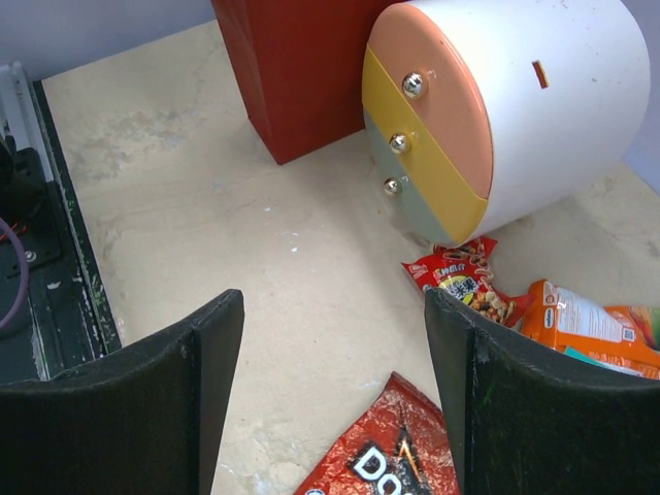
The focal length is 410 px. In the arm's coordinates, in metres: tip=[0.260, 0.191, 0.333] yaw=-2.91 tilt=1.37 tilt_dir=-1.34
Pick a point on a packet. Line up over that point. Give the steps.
Packet: pixel (395, 451)
Spot straight below the gripper: (342, 404)
Error right in the picture ≈ 0.053 m
Error up in the picture ≈ -0.046 m
Picture right, in the arm's axes = (cos(yaw), sin(yaw)) = (cos(-2.91), sin(-2.91)) = (-0.973, -0.230)
Picture up, in the arm's axes = (-sin(yaw), cos(yaw)) = (0.230, -0.973)
Move = error right × picture right + error up × picture up = 0.053 × (-0.973, -0.230) + (-0.046) × (0.230, -0.973) = (-0.062, 0.033) m
New position = tip + move = (0.260, 0.191) + (-0.062, 0.033) = (0.198, 0.224) m
Distance to move = √((-0.062)² + 0.033²) = 0.070 m
Lined up before the move (within 0.02 m)? 0.070 ≥ 0.02, so no
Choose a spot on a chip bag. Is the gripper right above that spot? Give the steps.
Chip bag: pixel (459, 270)
Spot straight below the gripper: (342, 404)
Error right in the picture ≈ 0.131 m
Error up in the picture ≈ 0.132 m
Picture right, in the arm's axes = (cos(yaw), sin(yaw)) = (cos(-2.91), sin(-2.91)) = (-0.973, -0.230)
Picture up, in the arm's axes = (-sin(yaw), cos(yaw)) = (0.230, -0.973)
Move = error right × picture right + error up × picture up = 0.131 × (-0.973, -0.230) + 0.132 × (0.230, -0.973) = (-0.097, -0.159) m
New position = tip + move = (0.260, 0.191) + (-0.097, -0.159) = (0.163, 0.032) m
Distance to move = √((-0.097)² + (-0.159)²) = 0.186 m
Lined up (within 0.02 m)? 0.186 ≥ 0.02, so no
